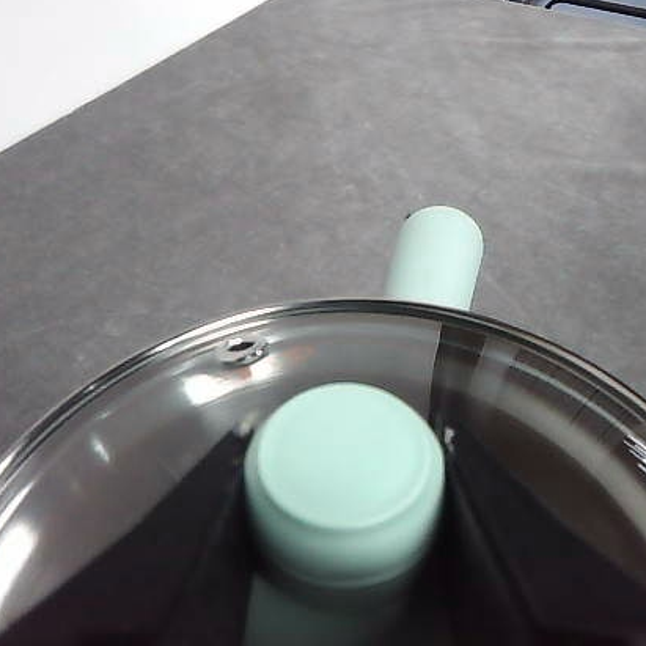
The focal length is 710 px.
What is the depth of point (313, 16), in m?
0.703
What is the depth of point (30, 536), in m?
0.153
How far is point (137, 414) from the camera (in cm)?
17.4
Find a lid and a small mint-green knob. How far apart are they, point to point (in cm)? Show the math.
Lid: at (596, 456), depth ≈ 16.3 cm
Small mint-green knob: at (345, 472), depth ≈ 10.5 cm
Gap in the image plane ≈ 5.9 cm
Depth gap = 16.3 − 10.5 = 5.8 cm
Distance = √(gap in the image plane² + depth gap²) = √(5.9² + 5.8²) = 8.3 cm
